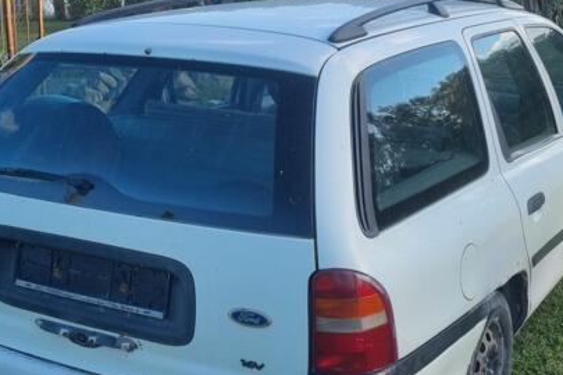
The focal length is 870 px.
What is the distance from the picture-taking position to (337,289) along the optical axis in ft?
7.62

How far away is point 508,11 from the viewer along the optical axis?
13.4 ft

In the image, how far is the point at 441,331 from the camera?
2.71m

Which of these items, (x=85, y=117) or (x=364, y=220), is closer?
(x=364, y=220)

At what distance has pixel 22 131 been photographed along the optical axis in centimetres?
293

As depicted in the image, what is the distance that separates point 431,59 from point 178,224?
1.23 metres

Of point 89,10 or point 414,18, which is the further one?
point 89,10

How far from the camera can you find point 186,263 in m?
2.42

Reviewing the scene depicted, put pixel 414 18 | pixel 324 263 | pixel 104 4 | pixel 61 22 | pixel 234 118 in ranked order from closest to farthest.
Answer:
1. pixel 324 263
2. pixel 234 118
3. pixel 414 18
4. pixel 104 4
5. pixel 61 22

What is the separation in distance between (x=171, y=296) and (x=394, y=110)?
0.95m

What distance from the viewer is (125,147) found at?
2733 millimetres

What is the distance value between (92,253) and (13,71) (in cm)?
93

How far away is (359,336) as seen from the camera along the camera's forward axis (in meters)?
2.36

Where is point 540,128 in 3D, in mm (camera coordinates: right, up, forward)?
(1131, 259, 3902)

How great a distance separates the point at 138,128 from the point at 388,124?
0.81 meters

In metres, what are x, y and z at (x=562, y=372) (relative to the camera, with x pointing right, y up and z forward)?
(1.27, -0.84, 4.03)

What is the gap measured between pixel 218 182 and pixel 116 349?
58cm

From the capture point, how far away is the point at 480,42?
3565mm

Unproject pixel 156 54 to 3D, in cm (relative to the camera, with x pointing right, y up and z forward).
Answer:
(-40, 42, 276)

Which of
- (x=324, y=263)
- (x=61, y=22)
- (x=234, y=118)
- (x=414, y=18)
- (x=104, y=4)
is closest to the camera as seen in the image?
(x=324, y=263)

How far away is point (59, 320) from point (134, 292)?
0.29m

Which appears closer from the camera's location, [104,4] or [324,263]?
[324,263]

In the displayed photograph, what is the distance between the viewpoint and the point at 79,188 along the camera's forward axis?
2647 mm
